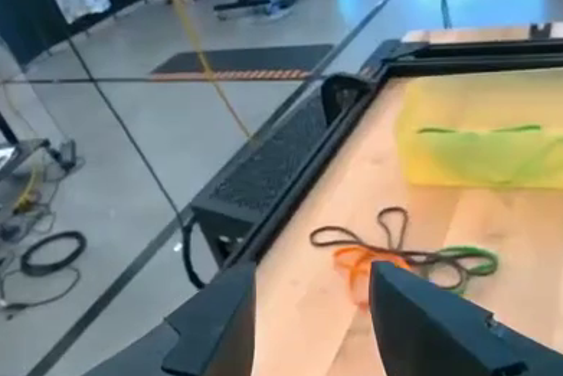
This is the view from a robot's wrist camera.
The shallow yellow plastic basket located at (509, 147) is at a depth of 42.4 cm.
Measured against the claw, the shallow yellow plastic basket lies right.
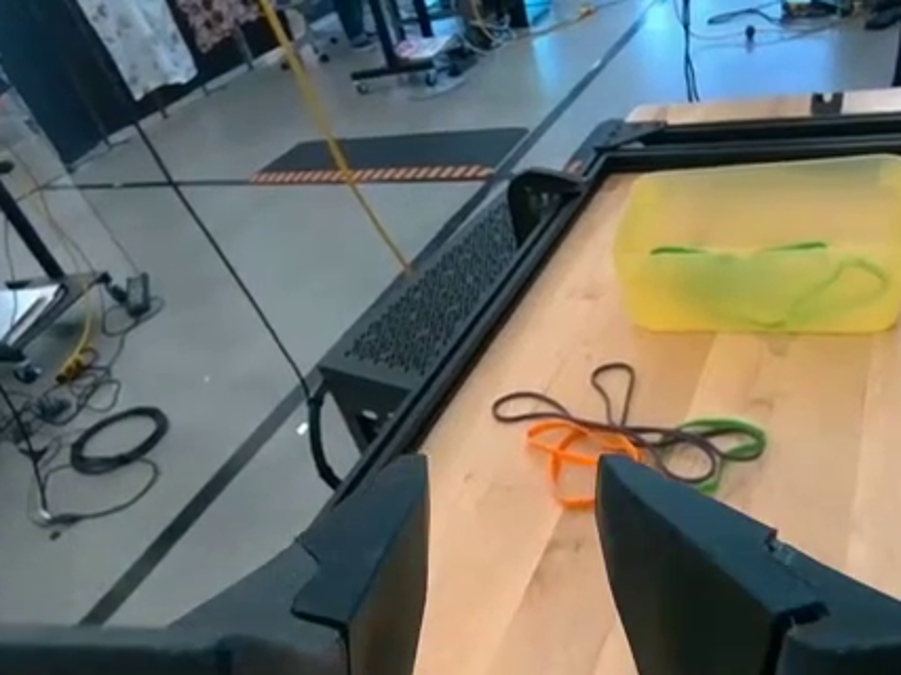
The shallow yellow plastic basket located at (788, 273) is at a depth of 42.3 cm.
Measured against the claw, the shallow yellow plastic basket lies right.
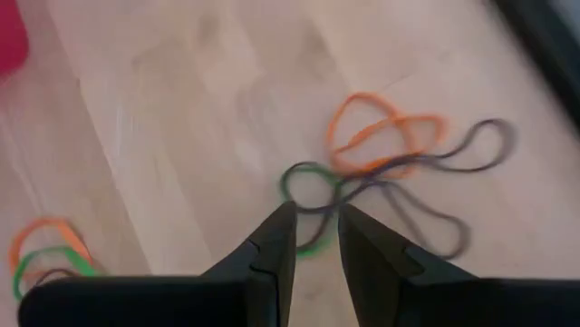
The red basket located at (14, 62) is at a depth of 23.7 cm.
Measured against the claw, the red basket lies left.
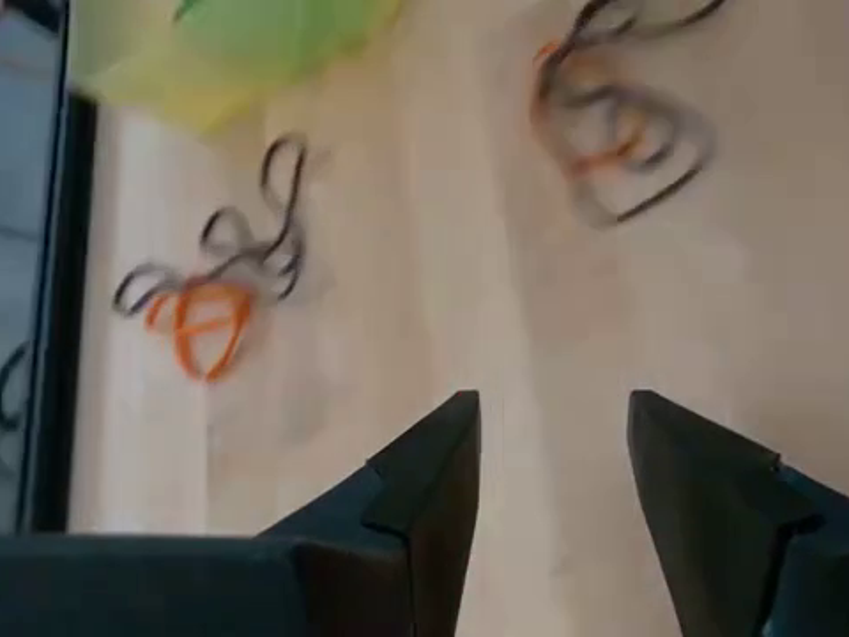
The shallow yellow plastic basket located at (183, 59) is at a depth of 30.2 cm.
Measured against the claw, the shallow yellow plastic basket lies left.
